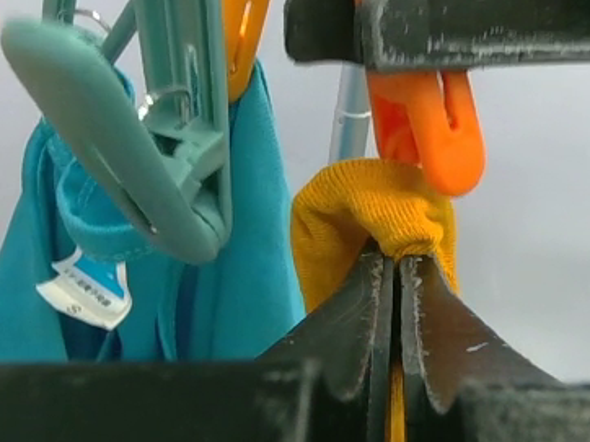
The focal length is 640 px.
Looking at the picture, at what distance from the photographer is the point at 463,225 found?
64.3cm

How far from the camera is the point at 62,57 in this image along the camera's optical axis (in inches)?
3.89

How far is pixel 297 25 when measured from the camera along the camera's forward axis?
13.0cm

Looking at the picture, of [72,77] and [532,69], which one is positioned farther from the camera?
[532,69]

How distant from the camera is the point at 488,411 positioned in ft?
0.107

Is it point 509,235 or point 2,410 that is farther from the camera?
point 509,235

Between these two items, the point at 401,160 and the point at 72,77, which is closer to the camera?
the point at 72,77

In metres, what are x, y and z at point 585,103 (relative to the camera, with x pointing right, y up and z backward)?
(0.275, 0.111, -0.565)

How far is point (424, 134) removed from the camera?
0.122 m

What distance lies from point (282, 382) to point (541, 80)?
58.7 centimetres

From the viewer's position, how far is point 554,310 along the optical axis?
689 mm

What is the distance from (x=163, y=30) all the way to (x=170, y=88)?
0.038 ft

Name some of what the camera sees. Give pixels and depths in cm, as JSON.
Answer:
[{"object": "mustard sock", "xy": [334, 219], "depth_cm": 13.8}, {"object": "orange clip", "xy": [426, 129], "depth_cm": 12.1}]

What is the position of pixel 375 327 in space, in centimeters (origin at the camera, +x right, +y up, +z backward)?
(1.2, -1.5, -9.4)

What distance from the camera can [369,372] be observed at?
76mm

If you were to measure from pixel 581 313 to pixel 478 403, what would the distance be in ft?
2.403

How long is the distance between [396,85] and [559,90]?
0.506m

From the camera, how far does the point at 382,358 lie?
88 mm
